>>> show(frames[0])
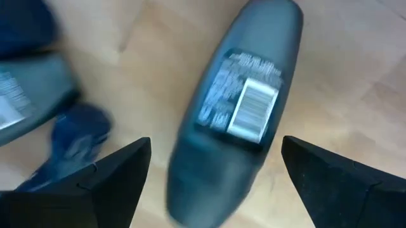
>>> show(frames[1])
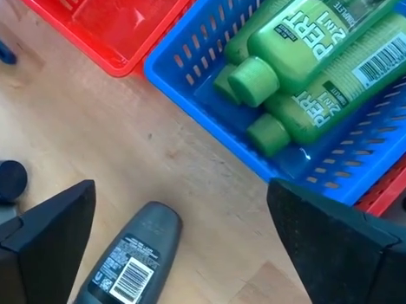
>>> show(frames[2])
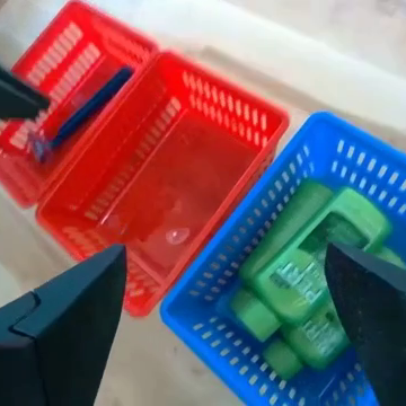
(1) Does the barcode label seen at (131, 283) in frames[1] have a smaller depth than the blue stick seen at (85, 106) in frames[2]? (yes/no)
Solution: Yes.
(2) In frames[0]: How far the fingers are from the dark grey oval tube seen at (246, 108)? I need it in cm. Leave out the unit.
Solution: 3.2
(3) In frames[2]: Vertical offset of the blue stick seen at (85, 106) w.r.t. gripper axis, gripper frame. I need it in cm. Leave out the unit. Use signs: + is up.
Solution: +1.9
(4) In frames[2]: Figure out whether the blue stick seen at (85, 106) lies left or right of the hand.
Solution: left
